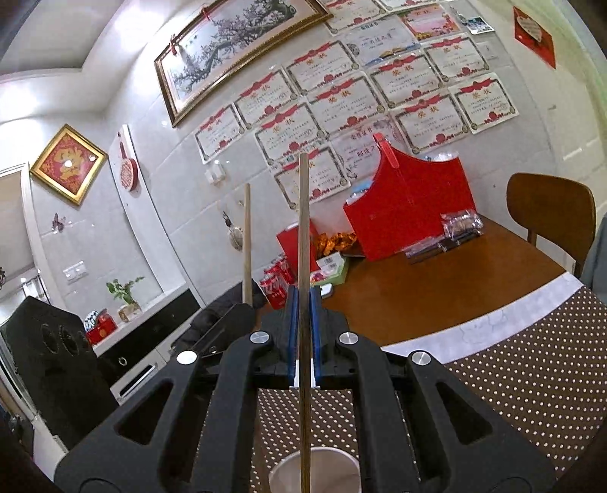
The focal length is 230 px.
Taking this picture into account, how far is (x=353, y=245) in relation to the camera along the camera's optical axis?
0.818 metres

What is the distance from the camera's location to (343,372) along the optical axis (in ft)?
0.208

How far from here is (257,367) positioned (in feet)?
0.214

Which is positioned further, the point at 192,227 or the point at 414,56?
the point at 192,227

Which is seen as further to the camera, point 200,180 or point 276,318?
point 200,180

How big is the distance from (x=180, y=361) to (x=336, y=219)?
0.901 metres

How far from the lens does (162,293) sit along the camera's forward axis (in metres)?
1.361

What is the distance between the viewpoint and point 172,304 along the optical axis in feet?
3.786

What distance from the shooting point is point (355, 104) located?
780mm

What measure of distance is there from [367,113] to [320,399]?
2.906 ft

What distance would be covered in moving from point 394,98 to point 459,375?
2.871 feet

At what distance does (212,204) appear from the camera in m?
1.105

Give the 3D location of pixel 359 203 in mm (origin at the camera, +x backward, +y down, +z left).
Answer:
(-699, -95, -166)

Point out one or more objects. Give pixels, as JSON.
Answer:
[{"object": "wooden chair", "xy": [550, 212]}, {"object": "brown dotted placemat", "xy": [531, 379]}, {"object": "white cup", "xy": [315, 472]}]

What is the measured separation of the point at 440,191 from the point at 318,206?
1.597 feet

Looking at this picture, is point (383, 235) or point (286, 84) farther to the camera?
point (286, 84)

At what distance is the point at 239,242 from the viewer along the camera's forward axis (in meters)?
1.111

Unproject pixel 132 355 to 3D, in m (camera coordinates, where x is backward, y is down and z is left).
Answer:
(-0.800, 0.595, 0.846)
